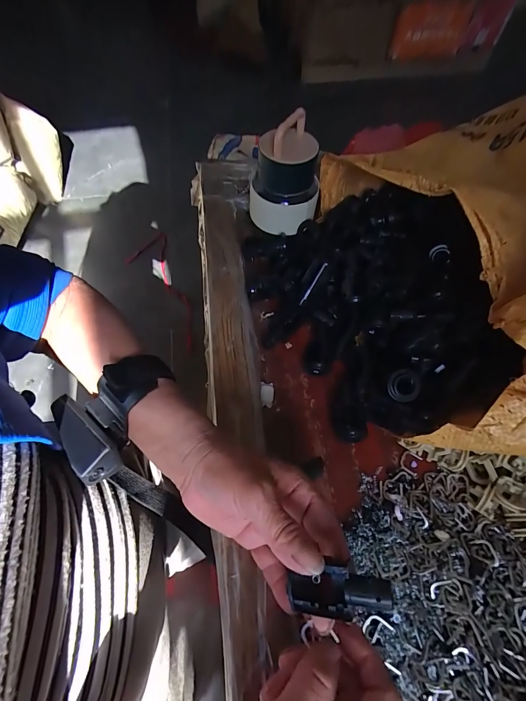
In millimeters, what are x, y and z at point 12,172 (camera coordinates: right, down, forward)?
(-1092, -775, 1420)

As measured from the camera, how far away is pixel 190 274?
152.3 cm

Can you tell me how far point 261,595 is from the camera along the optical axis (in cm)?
22.8

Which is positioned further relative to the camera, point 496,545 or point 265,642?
point 496,545

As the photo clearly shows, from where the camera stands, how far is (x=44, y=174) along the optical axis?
1.555 metres

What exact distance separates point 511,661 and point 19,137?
2110 mm

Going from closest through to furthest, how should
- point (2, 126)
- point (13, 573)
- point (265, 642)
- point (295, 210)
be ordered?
point (13, 573) < point (265, 642) < point (295, 210) < point (2, 126)

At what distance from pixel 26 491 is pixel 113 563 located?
106 millimetres

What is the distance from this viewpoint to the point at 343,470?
0.284 m

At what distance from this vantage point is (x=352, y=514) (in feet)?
0.872

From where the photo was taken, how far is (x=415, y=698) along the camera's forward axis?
208mm

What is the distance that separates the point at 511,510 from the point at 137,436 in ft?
0.944

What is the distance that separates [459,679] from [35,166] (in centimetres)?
206.5

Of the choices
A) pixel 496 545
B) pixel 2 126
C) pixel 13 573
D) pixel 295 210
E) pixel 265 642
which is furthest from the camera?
pixel 2 126

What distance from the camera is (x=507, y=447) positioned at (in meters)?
0.218

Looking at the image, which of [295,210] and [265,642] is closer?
[265,642]

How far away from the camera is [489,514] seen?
260 millimetres

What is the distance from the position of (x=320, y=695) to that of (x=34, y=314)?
0.288 m

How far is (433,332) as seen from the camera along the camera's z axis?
11.01 inches

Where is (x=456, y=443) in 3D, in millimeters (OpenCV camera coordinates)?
(145, 69, 244)

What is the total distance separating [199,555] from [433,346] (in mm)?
342

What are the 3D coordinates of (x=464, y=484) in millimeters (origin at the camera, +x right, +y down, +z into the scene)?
(173, 115, 279)

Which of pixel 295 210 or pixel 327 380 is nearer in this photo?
pixel 327 380
